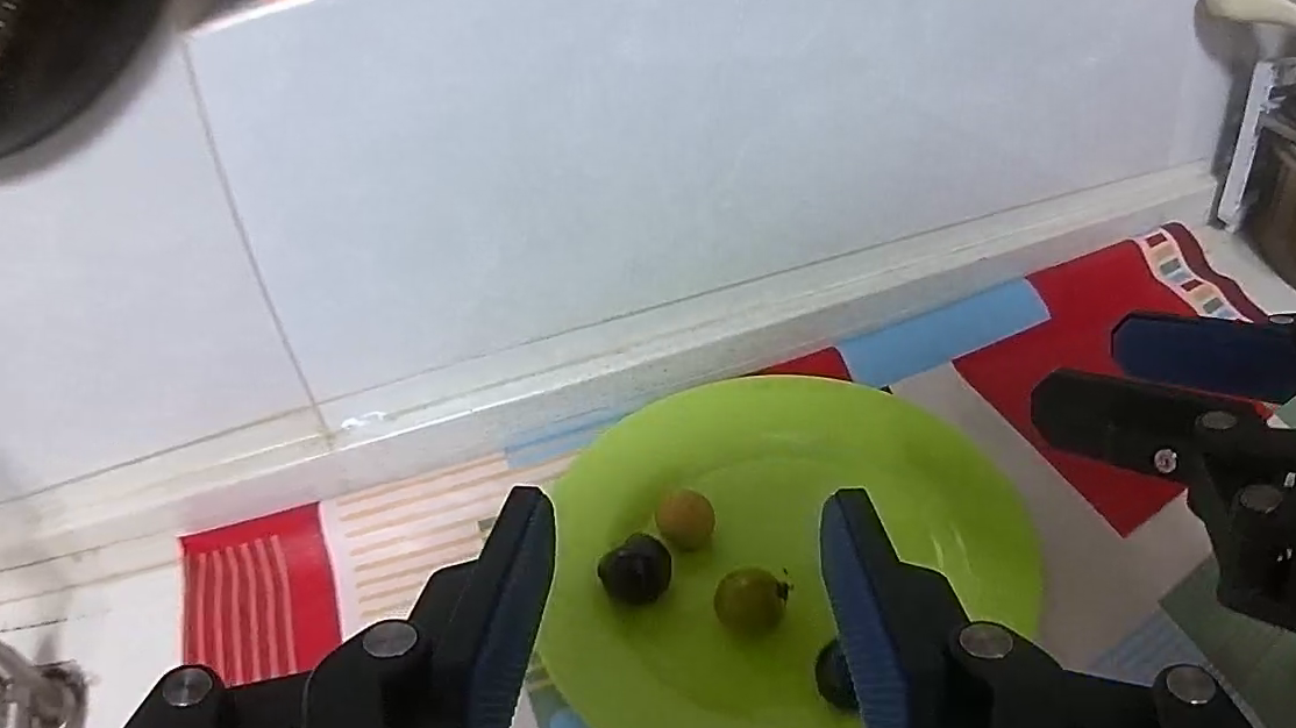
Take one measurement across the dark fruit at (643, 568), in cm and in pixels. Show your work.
True span ≈ 3.0 cm
Edges: (607, 594), (668, 551)
Apparent span = √((668 − 607)² + (594 − 551)²) = 75 px
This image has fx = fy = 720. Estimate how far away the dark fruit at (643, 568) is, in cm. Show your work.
Distance = focal length × true span ÷ apparent span = 720 × 3.0 ÷ 75 = 28.8 cm
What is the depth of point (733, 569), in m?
0.288
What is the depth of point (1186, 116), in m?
0.449
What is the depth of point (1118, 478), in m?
0.312
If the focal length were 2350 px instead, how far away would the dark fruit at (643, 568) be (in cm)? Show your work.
Distance = focal length × true span ÷ apparent span = 2350 × 3.0 ÷ 75 = 94.0 cm
